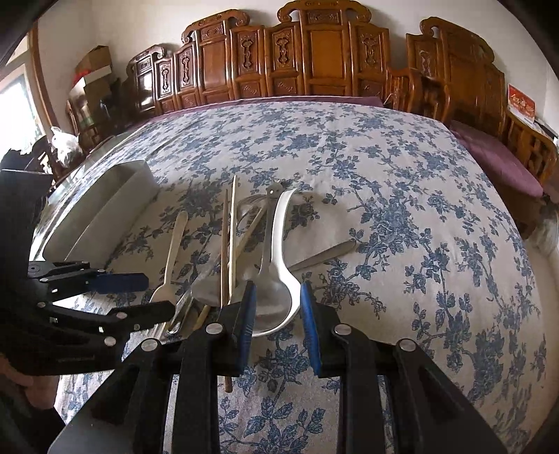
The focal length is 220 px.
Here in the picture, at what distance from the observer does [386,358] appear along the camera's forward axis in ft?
0.211

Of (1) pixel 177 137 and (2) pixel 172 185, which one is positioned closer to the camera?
(2) pixel 172 185

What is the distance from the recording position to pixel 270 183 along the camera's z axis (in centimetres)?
26.4

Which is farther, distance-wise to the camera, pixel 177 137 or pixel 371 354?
pixel 177 137

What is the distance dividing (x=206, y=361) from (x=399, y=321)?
13.9 centimetres

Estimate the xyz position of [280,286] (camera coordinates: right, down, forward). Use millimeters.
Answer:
(2, 39, 163)

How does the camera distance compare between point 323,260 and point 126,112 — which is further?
point 126,112

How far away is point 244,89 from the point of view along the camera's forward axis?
42.56 inches

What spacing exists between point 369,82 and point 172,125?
985 millimetres

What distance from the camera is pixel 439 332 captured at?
0.120 metres

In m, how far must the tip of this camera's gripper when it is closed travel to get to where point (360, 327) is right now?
0.066

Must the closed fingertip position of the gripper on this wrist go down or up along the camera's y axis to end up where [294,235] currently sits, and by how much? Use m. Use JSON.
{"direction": "up", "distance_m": 0.037}

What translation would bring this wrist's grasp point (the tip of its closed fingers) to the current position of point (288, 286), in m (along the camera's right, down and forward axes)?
(0.006, 0.002, 0.031)

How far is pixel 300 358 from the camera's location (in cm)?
13.0

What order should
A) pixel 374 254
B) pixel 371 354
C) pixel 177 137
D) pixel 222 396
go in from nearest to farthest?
pixel 371 354 < pixel 222 396 < pixel 374 254 < pixel 177 137

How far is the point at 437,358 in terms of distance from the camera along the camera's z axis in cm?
10.8

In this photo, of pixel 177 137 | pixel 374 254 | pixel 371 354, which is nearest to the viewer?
pixel 371 354

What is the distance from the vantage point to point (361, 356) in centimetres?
6.3

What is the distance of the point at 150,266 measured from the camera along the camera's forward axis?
0.646 ft

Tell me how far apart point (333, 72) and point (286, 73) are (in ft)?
0.861

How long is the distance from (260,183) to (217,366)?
0.228 meters

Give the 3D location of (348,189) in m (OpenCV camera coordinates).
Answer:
(0.082, -0.055, 0.240)

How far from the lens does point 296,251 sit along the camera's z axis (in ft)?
0.627

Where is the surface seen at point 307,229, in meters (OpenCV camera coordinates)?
(0.028, -0.006, 0.206)

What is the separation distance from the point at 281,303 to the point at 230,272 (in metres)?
0.048

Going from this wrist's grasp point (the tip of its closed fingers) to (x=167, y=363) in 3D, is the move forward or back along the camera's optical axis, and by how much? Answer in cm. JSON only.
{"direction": "back", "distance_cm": 6.6}

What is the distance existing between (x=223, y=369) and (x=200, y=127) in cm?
54.8
